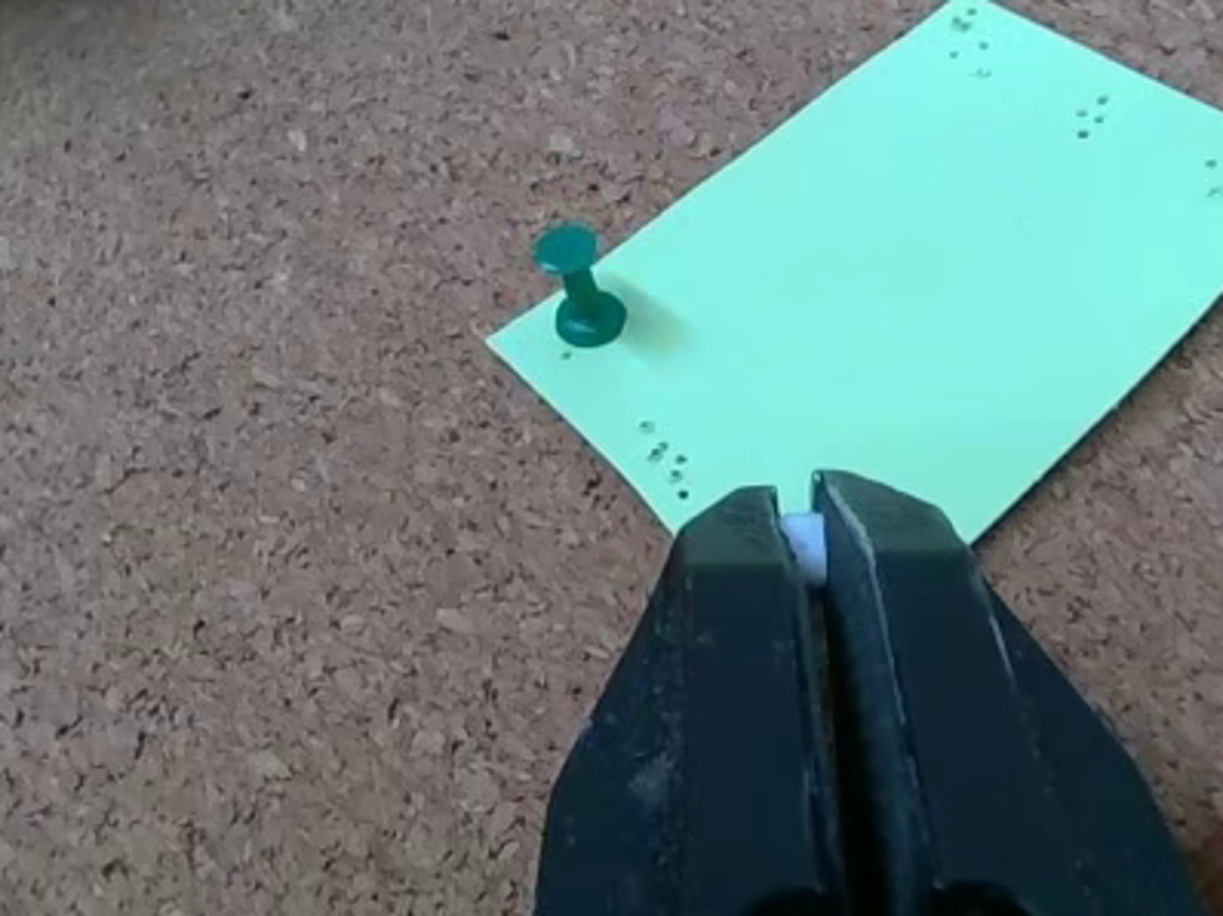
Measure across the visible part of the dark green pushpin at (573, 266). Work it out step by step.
Real size ≈ 1.4 cm
Endpoints: (559, 225), (599, 344)
Size in the image = √((599 - 559)² + (344 - 225)²) = 126 px
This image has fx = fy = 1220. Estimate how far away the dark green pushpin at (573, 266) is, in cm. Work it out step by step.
Depth = focal length × real size / size in the image = 1220 × 1.4 / 126 = 13.6 cm
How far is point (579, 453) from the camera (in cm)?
12.3
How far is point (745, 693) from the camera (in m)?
0.069
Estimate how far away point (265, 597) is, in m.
0.120
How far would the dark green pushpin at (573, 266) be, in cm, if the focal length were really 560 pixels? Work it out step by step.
Depth = focal length × real size / size in the image = 560 × 1.4 / 126 = 6.2 cm
